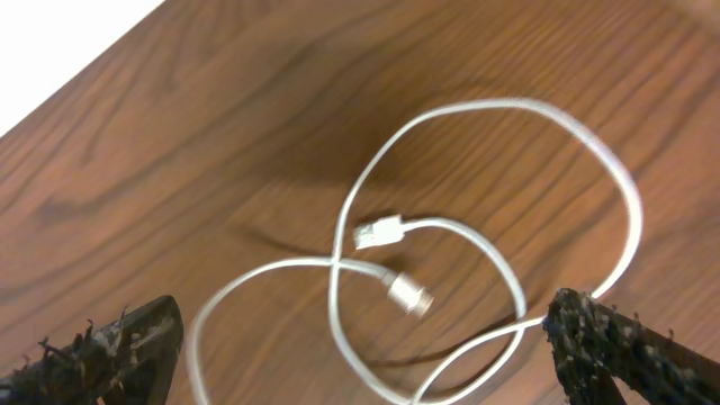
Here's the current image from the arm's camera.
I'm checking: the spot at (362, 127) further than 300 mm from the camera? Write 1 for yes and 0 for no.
0
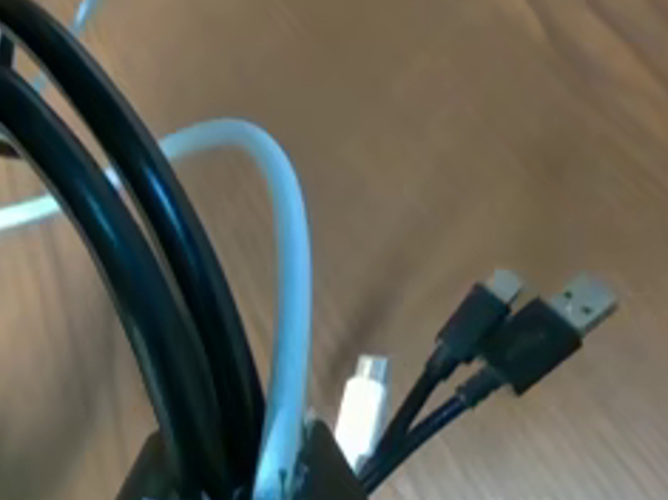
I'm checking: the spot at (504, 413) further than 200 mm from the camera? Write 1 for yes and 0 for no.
1
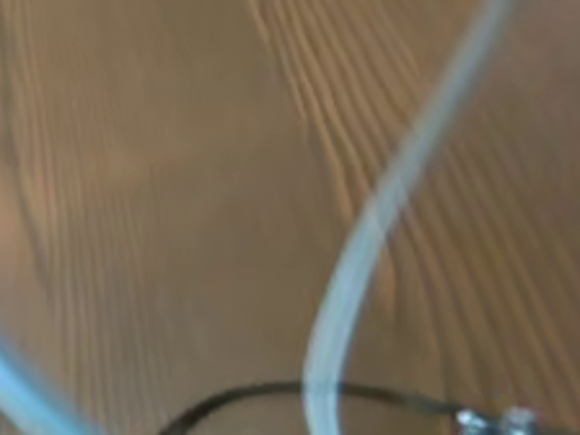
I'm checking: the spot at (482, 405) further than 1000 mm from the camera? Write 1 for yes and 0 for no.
0
